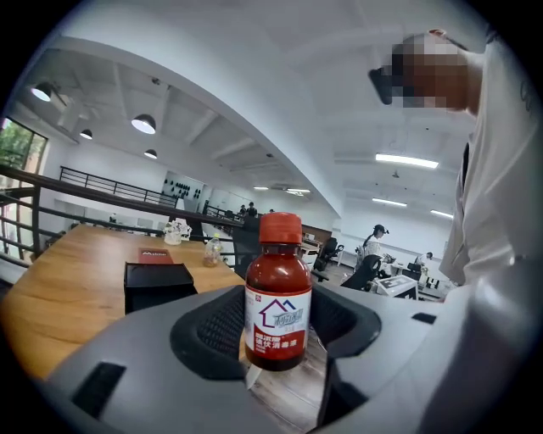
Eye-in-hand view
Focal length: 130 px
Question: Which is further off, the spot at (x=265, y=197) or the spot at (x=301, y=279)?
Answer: The spot at (x=265, y=197)

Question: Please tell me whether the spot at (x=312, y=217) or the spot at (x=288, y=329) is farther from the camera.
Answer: The spot at (x=312, y=217)

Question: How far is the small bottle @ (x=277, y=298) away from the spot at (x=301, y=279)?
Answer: 0.02 meters

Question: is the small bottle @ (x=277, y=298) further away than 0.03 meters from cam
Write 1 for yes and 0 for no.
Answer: 1

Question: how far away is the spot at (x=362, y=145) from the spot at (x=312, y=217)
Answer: 3.91 meters

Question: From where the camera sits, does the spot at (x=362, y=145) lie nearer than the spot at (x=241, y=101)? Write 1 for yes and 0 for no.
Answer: 0

